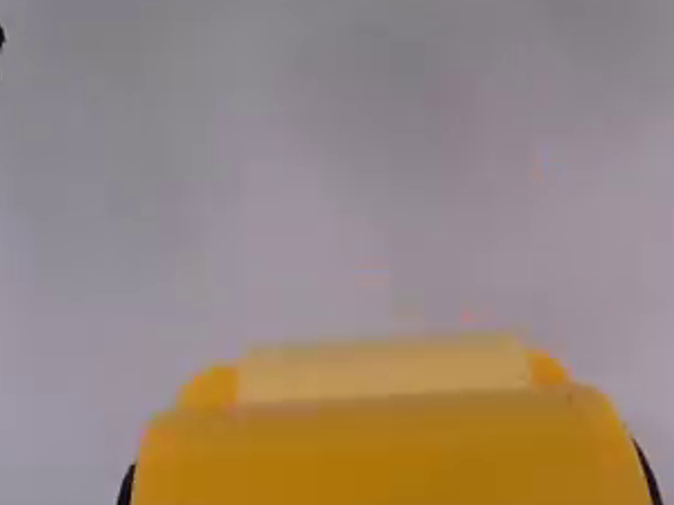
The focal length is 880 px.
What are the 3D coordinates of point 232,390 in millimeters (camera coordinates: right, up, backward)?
(-12, -16, -101)

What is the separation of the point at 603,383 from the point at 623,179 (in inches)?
1.61

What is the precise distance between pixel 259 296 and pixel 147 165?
3.5 centimetres

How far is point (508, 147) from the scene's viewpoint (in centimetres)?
15.9

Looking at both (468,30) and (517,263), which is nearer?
(517,263)

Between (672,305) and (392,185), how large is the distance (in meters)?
0.051

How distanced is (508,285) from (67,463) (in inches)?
2.88

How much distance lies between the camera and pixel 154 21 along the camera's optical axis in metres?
0.180

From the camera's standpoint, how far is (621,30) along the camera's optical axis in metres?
0.175

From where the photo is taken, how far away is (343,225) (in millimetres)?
150

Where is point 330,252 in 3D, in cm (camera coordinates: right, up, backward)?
(-0.1, 0.0, -14.7)

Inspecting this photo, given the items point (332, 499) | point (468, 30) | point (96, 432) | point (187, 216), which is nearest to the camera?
point (332, 499)

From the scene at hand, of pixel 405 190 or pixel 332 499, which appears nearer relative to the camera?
pixel 332 499

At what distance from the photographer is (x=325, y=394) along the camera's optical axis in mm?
91

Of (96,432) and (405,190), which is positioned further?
(405,190)

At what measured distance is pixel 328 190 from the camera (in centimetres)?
15.4

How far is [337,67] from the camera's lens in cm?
17.1

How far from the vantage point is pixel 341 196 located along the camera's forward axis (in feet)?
0.505

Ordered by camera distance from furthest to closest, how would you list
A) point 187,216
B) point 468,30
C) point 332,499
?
point 468,30 → point 187,216 → point 332,499

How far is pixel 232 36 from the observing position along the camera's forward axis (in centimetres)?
17.7

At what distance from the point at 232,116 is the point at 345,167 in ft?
0.082

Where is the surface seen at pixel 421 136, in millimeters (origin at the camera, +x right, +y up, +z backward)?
(16, 21, -161)
